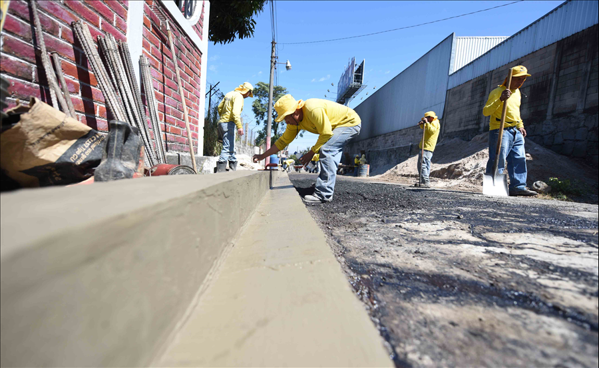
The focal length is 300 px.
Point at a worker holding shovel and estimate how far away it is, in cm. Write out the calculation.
Position in the image: (508, 132)
Edges: (510, 194), (512, 68)
Size in pixels = √((512 − 510)² + (194 − 68)²) = 126 px
Physical size ≈ 161.9 cm
Depth = focal length × physical size / size in pixels = 300 × 161.9 / 126 = 385.5 cm
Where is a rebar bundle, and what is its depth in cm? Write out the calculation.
Position in the image: (152, 106)
Edges: (142, 55), (163, 163)
Size in pixels = √((163 − 142)² + (163 − 55)²) = 110 px
Physical size ≈ 102.6 cm
Depth = focal length × physical size / size in pixels = 300 × 102.6 / 110 = 279.8 cm
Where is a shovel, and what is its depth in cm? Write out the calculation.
Position in the image: (494, 178)
Edges: (493, 195), (510, 68)
Size in pixels = √((510 − 493)² + (195 − 68)²) = 128 px
Physical size ≈ 160.5 cm
Depth = focal length × physical size / size in pixels = 300 × 160.5 / 128 = 376.2 cm
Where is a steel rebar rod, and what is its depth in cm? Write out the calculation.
Position in the image: (130, 99)
Edges: (108, 35), (152, 164)
Size in pixels = √((152 − 108)² + (164 − 35)²) = 136 px
Physical size ≈ 112.4 cm
Depth = focal length × physical size / size in pixels = 300 × 112.4 / 136 = 247.9 cm
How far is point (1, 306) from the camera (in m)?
0.845
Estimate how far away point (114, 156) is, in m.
1.688
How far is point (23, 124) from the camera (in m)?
1.407
